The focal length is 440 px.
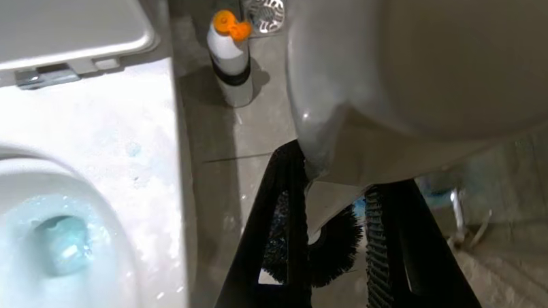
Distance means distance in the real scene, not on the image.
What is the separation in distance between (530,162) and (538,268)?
21.0cm

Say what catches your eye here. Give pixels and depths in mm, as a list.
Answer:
- orange cap (225, 22): 621 mm

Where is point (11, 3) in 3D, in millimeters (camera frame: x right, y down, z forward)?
(-191, -109, 331)

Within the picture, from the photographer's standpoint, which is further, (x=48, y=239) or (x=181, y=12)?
(x=181, y=12)

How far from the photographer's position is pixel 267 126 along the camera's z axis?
877 millimetres

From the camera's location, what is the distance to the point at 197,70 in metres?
0.892

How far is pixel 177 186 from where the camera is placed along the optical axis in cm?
43.2

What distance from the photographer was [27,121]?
1.427 ft

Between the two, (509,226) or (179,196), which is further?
(509,226)

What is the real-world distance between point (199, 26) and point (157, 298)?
24.93 inches

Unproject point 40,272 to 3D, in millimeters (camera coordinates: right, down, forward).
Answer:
(-310, 158, 585)

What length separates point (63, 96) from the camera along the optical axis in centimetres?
44.1

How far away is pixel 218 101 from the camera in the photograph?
2.896 ft

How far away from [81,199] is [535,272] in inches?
32.04

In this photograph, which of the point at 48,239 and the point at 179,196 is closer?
the point at 179,196

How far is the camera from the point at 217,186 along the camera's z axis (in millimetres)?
855

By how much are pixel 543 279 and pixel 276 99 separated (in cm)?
63.3

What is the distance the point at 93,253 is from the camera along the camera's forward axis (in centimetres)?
58.3
